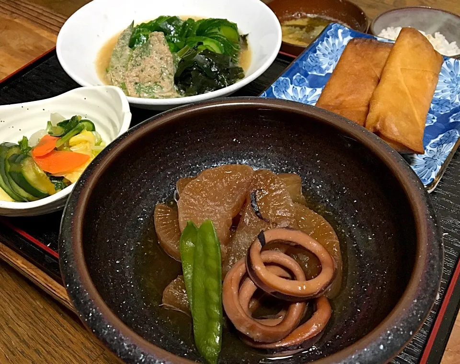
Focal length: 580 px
* **estimated width of the dark pickled cucumber at column 29, row 176:** 1.9 cm
* **camera range to the squid ring at column 246, row 318:** 28.8 cm
* **width across the fried spring roll at column 406, row 93:** 4.3 cm
* **the squid ring at column 246, row 318 real width:** 4.4 cm
